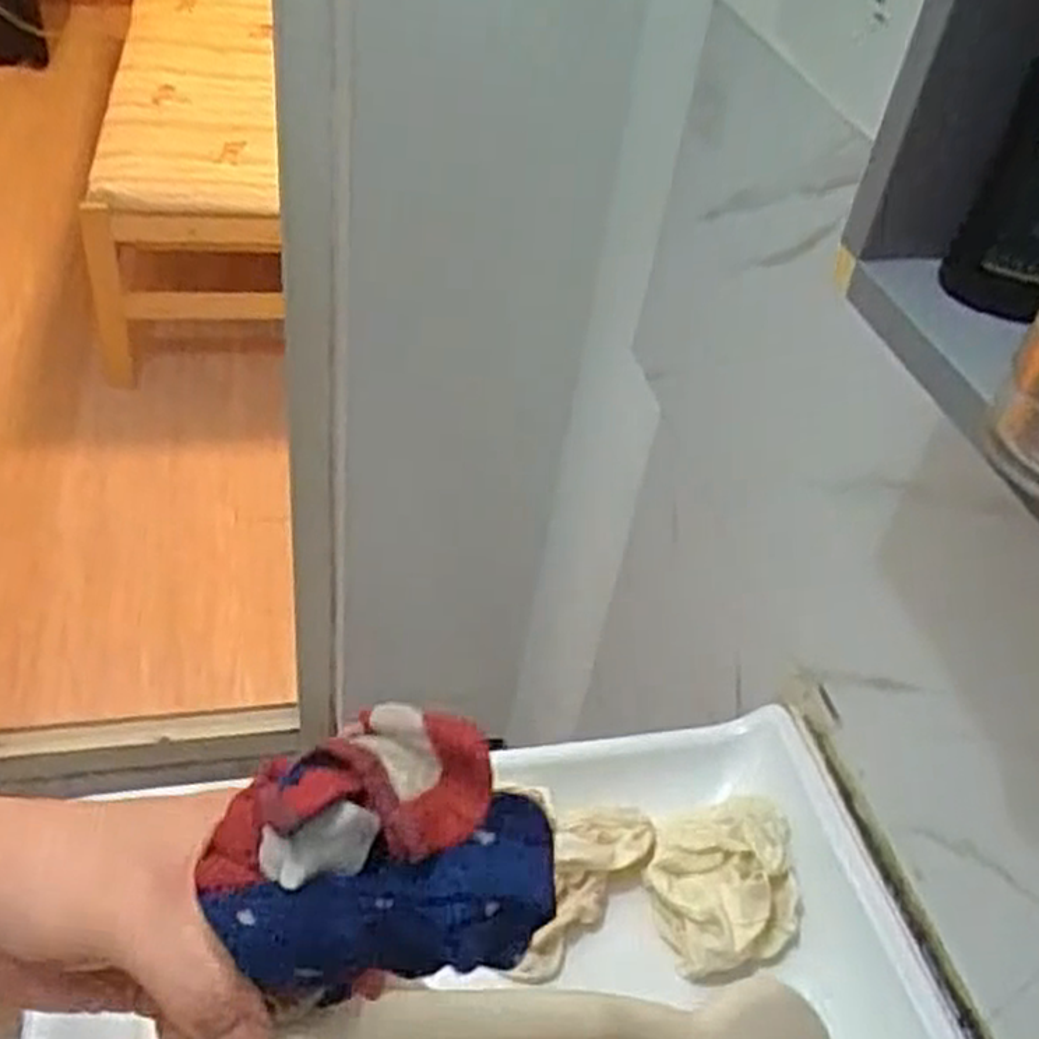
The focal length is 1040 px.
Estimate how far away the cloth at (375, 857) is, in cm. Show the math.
Opposite edges: (194, 870), (554, 868)
True span ≈ 9.8 cm
Span in pixels = √((554 − 194)² + (870 − 868)²) = 360 px
Depth = focal length × true span / span in pixels = 1040 × 9.8 / 360 = 28.3 cm
